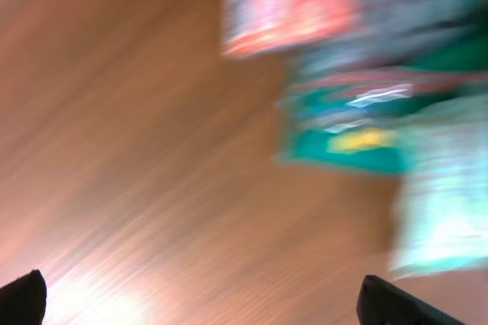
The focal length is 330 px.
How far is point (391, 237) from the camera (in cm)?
25.0
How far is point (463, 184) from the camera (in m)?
0.222
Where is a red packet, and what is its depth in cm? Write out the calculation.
Pixel: (275, 20)
Opposite edges: (225, 24), (353, 24)
Size in the image = 353 - 225 = 128 px
Physical size ≈ 10.2 cm
Distance = focal length × physical size / size in the image = 330 × 10.2 / 128 = 26.3 cm
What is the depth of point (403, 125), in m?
0.231
